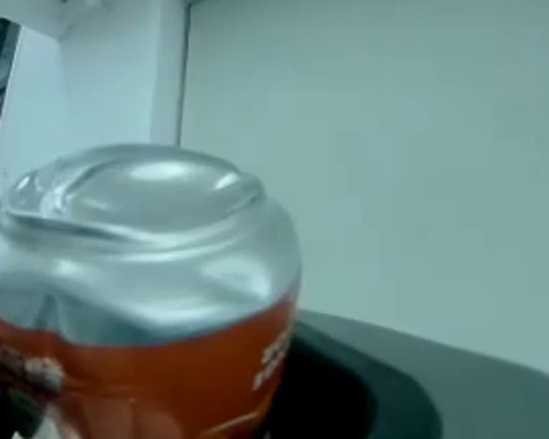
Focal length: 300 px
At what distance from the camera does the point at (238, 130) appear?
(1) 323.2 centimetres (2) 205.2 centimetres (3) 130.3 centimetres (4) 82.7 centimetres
(3) 130.3 centimetres
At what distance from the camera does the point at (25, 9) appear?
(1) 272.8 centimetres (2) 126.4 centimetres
(2) 126.4 centimetres
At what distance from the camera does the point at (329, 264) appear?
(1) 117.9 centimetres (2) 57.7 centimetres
(1) 117.9 centimetres
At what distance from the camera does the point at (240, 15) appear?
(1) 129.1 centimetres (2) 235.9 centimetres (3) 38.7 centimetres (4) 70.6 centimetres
(1) 129.1 centimetres
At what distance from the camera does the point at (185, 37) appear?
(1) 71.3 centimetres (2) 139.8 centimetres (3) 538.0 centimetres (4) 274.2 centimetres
(2) 139.8 centimetres
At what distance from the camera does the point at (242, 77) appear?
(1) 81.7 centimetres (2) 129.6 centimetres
(2) 129.6 centimetres
